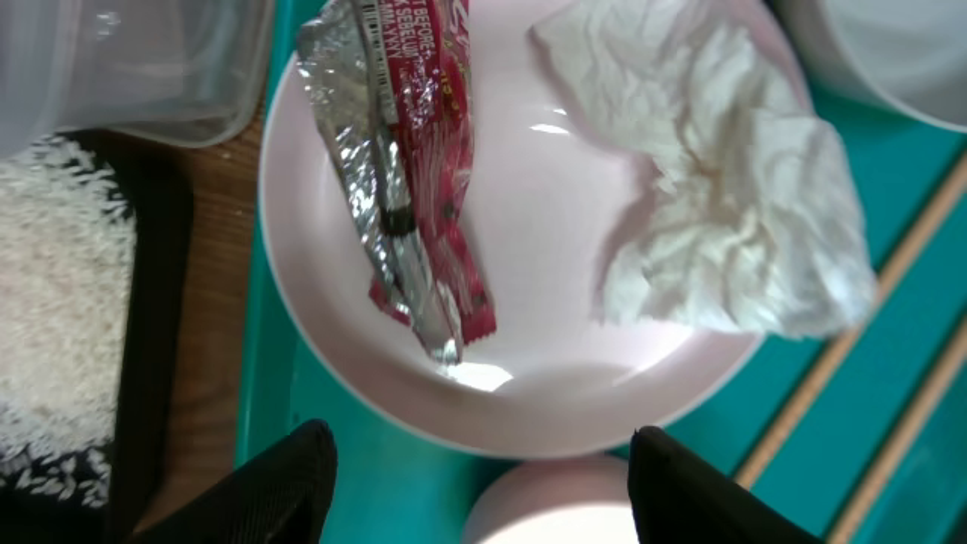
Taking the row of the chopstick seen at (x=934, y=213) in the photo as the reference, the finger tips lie below it.
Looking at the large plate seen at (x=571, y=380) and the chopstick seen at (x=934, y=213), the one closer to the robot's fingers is the large plate.
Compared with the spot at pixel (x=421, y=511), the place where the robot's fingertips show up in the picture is higher.
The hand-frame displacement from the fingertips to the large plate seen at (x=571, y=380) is 3.6 cm right, 5.6 cm down and 9.2 cm forward.
